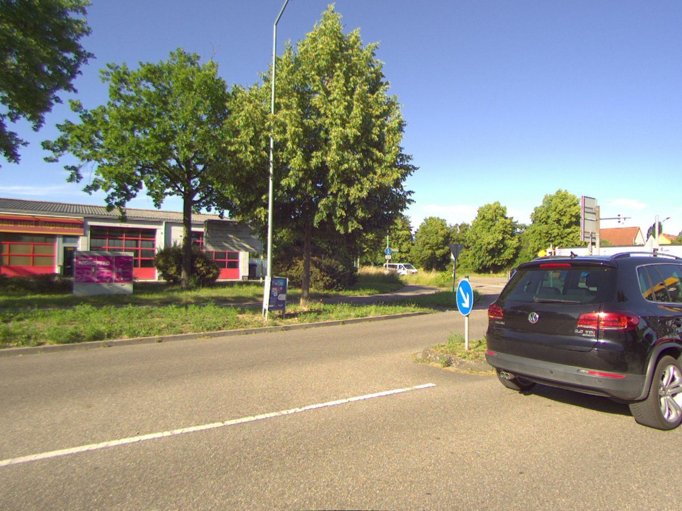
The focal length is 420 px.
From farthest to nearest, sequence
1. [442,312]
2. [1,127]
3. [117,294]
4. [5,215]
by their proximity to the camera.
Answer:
1. [5,215]
2. [117,294]
3. [442,312]
4. [1,127]

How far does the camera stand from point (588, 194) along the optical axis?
3293 centimetres

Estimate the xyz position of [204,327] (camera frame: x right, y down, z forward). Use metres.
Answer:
(-3.27, 1.67, 10.12)

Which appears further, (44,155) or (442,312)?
(44,155)

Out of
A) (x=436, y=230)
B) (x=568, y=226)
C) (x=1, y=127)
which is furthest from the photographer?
(x=436, y=230)

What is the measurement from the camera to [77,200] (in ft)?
110

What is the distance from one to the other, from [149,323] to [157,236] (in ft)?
70.6

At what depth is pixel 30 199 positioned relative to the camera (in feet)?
101

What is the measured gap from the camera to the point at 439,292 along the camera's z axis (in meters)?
21.3

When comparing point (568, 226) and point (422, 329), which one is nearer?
point (422, 329)

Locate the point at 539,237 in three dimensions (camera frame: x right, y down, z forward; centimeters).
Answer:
(2936, -250, 6159)

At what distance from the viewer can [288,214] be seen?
14965mm

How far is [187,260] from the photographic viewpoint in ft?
63.8

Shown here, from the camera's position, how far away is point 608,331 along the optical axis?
3802 mm

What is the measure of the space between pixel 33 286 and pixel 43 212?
11.3 m

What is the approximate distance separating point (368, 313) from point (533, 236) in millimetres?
56043

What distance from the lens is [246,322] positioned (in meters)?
10.9

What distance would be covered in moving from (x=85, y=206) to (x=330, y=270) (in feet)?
63.3

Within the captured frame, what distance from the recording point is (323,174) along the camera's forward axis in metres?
12.5

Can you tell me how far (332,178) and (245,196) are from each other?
2657mm

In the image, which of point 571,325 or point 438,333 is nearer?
point 571,325

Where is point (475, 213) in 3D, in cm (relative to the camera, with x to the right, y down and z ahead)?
(2554, -768, 7961)

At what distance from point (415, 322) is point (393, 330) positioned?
172cm
